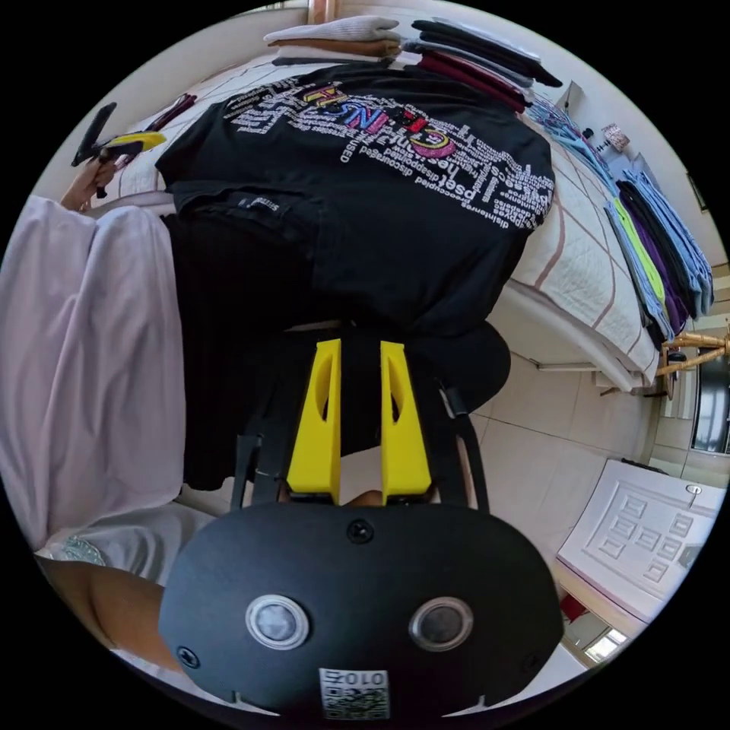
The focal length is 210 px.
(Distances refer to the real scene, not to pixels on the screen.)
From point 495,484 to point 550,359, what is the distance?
0.572 m

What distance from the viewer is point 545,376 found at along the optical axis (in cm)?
78.7

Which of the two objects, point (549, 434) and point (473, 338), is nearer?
point (473, 338)

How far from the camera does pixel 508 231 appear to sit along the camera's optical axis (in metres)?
0.180

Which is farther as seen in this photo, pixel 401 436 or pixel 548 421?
pixel 548 421

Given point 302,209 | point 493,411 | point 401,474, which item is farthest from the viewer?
point 493,411

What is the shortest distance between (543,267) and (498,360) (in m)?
0.197

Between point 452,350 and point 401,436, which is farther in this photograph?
point 452,350

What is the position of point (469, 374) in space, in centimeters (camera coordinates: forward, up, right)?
(19.9, -0.3, 10.6)

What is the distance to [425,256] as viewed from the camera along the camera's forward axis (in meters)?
0.192

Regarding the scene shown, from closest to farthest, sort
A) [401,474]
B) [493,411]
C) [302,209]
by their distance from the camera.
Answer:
[401,474] < [302,209] < [493,411]

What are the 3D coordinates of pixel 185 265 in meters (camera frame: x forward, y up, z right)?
(0.159, 0.111, -0.184)

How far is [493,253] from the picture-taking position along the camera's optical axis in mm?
190

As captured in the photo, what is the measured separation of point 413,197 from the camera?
0.617 feet

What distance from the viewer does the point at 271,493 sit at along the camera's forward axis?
0.057m

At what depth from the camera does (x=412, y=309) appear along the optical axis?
20.7 cm

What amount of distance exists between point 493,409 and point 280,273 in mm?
872

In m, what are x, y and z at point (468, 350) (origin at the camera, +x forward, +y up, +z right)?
(0.203, 0.022, 0.107)

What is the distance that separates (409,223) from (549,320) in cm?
33.3

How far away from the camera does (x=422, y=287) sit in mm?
198

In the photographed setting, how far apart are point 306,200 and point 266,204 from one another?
45 millimetres

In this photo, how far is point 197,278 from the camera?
165 millimetres

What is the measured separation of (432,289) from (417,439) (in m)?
0.171
